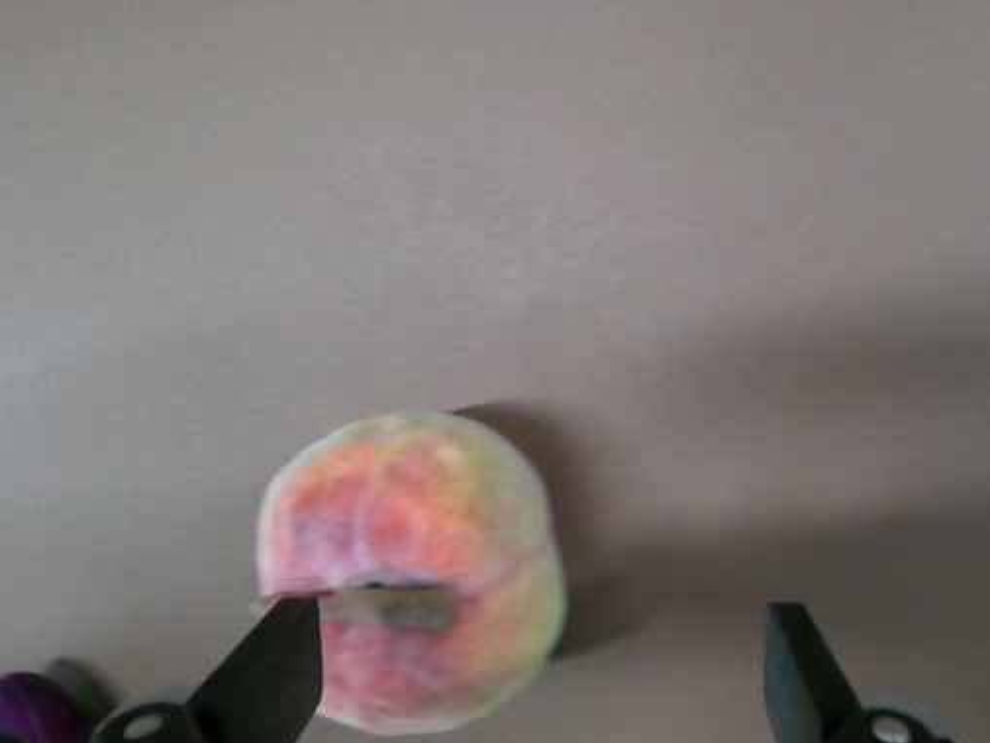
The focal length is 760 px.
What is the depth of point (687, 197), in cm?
21.2
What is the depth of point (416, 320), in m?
0.229
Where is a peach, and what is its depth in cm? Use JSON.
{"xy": [408, 518], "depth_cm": 16.4}
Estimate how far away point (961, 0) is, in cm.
19.5
